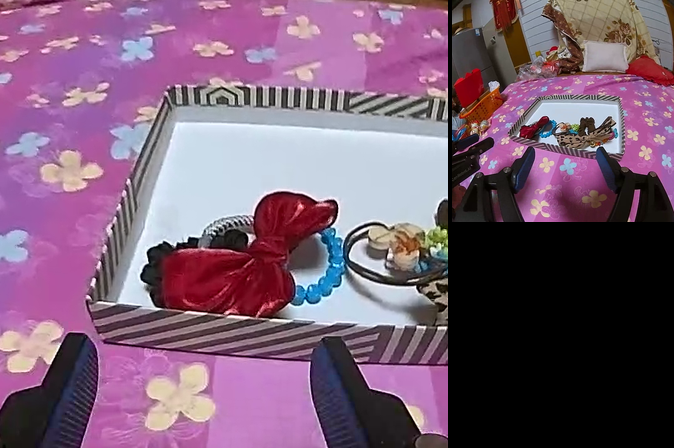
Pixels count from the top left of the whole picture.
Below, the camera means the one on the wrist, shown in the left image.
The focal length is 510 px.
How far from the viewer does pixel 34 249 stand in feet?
1.08

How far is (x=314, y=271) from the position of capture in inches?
11.99

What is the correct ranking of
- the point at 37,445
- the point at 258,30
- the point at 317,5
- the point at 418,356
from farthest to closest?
the point at 317,5 > the point at 258,30 > the point at 418,356 > the point at 37,445

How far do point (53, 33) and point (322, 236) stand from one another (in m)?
0.48

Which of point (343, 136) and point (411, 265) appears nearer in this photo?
point (411, 265)

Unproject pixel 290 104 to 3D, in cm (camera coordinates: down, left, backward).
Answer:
(-9.7, -5.4, -40.6)

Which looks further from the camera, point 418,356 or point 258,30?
point 258,30

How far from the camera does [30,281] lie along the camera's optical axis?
307mm

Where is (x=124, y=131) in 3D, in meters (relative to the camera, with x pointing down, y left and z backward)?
(-0.074, 0.080, -0.404)

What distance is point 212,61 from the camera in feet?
1.73

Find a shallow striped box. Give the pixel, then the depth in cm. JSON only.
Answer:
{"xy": [363, 338], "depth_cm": 23.7}

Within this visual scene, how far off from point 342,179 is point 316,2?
394 millimetres

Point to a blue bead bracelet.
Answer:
(326, 265)

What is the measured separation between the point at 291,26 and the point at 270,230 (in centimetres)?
40.2

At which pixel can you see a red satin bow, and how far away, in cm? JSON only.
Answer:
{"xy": [251, 265], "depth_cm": 26.6}

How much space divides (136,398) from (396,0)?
0.80m

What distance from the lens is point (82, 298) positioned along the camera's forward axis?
29.6 centimetres

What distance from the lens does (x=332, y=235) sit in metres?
0.32

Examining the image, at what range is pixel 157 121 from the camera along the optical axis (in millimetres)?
372

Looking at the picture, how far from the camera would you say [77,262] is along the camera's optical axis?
12.55 inches
